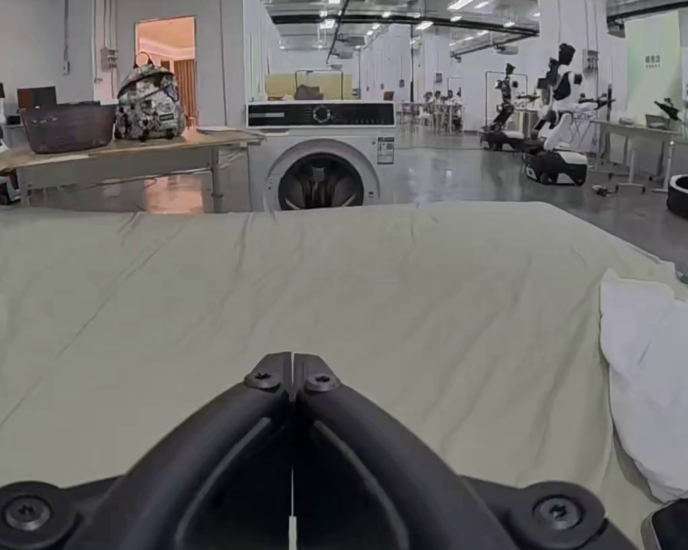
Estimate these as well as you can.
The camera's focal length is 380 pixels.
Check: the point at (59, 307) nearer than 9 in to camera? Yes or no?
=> No.
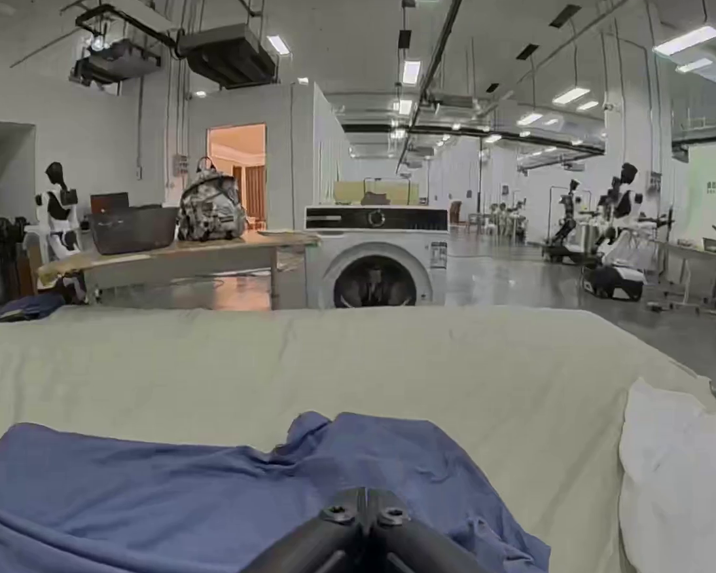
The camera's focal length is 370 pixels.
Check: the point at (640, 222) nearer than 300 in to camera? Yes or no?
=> Yes.
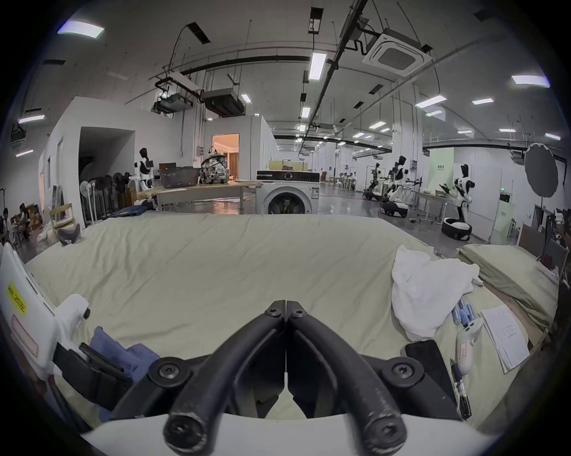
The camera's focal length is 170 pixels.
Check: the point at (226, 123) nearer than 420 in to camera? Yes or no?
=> Yes.
